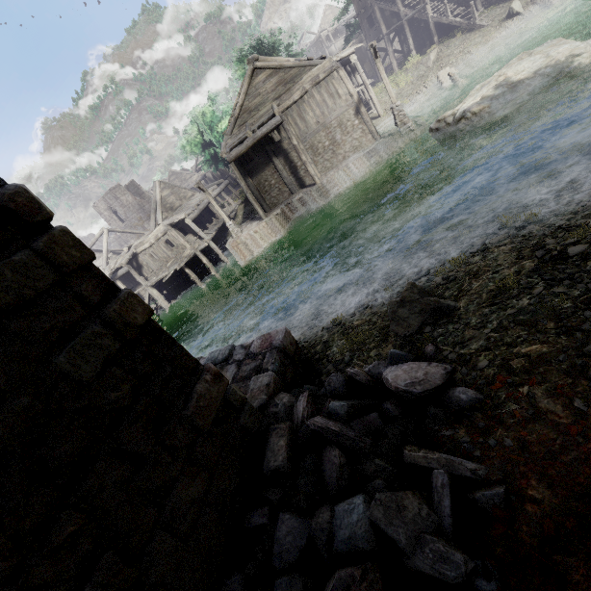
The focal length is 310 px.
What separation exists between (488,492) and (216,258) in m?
28.5

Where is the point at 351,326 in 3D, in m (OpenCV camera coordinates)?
(1.36, 0.76, 7.43)

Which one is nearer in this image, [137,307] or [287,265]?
[137,307]

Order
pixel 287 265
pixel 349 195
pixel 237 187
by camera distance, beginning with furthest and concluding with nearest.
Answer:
pixel 237 187 → pixel 349 195 → pixel 287 265

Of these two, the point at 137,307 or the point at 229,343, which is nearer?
the point at 137,307

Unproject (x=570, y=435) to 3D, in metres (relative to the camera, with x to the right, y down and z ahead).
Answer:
(2.42, 1.24, 2.67)

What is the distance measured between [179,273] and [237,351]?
1016 inches

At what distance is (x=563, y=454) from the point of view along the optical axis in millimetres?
2573

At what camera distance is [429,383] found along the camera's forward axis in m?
3.91

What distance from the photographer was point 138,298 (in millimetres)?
3302

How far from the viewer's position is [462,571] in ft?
7.25

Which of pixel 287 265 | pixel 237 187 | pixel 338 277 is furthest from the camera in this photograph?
pixel 237 187

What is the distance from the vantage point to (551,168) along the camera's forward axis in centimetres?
843

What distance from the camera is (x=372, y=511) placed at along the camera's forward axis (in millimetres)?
2603

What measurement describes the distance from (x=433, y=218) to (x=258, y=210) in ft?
49.8

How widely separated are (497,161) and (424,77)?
20.1 metres

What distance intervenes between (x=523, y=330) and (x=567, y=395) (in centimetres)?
126

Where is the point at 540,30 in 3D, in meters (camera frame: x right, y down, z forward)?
(14.92, -16.16, 18.84)

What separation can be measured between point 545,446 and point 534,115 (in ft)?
46.3

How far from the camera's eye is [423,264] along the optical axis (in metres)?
8.05

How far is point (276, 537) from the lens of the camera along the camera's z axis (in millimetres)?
2885

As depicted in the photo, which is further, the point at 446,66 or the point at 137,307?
the point at 446,66

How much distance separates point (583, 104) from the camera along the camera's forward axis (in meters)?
10.4
